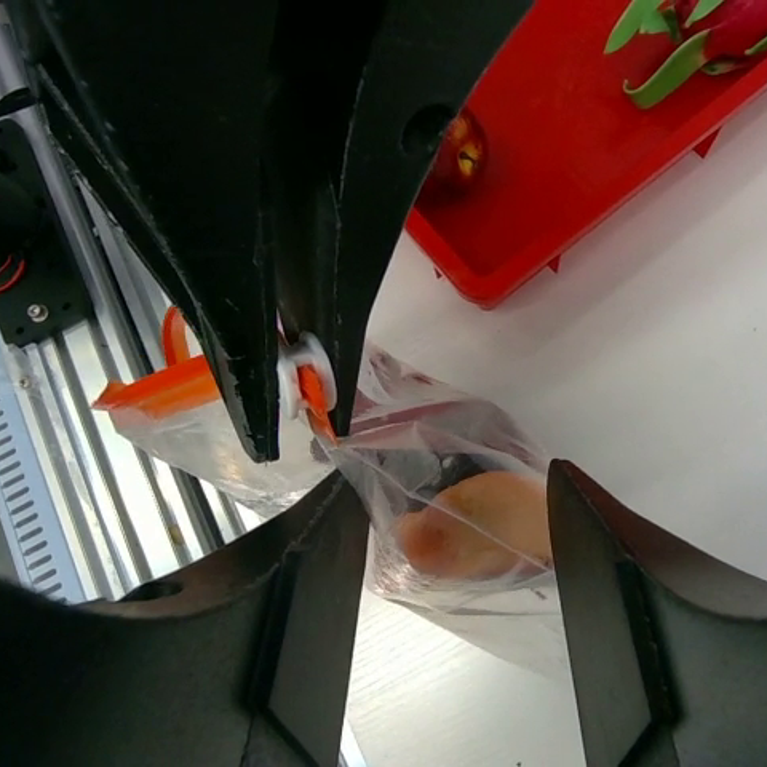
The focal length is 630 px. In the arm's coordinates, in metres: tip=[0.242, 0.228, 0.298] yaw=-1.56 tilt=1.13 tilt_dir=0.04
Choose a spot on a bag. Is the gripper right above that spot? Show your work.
Bag: at (467, 531)
Spot straight below the gripper: (463, 481)
Error right in the image: about 0.001 m
Error up in the image: about -0.013 m
Image right, in the arm's axes = (cos(yaw), sin(yaw)) = (cos(-1.56), sin(-1.56)) = (0.011, -1.000)
Image up, in the arm's axes = (-sin(yaw), cos(yaw)) = (1.000, 0.011)
Move = error right * image right + error up * image up = 0.001 * (0.011, -1.000) + (-0.013) * (1.000, 0.011) = (-0.013, -0.001) m
Goal = tip + move = (0.242, 0.228) + (-0.013, -0.001) = (0.229, 0.227) m
Length of the move = sqrt((-0.013)^2 + (-0.001)^2) = 0.013 m
Lined up (within 0.02 m)? 0.013 < 0.02, so yes
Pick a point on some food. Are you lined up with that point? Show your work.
Food: at (460, 160)
Spot straight below the gripper: (463, 481)
Error right in the image: about -0.015 m
Error up in the image: about 0.240 m
Image right, in the arm's axes = (cos(yaw), sin(yaw)) = (cos(-1.56), sin(-1.56)) = (0.011, -1.000)
Image up, in the arm's axes = (-sin(yaw), cos(yaw)) = (1.000, 0.011)
Move = error right * image right + error up * image up = -0.015 * (0.011, -1.000) + 0.240 * (1.000, 0.011) = (0.240, 0.018) m
Goal = tip + move = (0.242, 0.228) + (0.240, 0.018) = (0.482, 0.246) m
Length of the move = sqrt(0.240^2 + 0.018^2) = 0.241 m
Lined up (within 0.02 m)? 0.241 >= 0.02, so no
